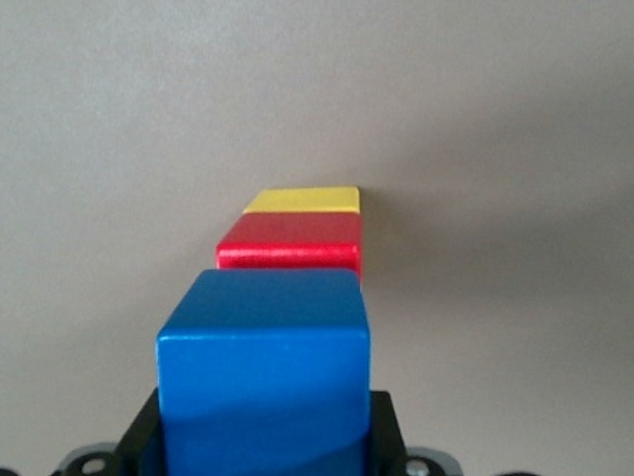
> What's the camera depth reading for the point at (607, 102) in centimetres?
25.7 cm or so.
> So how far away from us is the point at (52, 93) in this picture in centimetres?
Maybe 27.4 cm.
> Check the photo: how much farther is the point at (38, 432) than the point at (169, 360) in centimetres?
The gap is 19.9 cm.
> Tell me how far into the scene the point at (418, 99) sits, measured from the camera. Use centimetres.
Its depth is about 26.3 cm.
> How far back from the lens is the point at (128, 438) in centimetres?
Roughly 13.0 cm.
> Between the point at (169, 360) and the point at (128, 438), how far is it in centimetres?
Straight line: 2.0 cm.
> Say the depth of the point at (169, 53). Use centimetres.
Close to 26.5 cm.
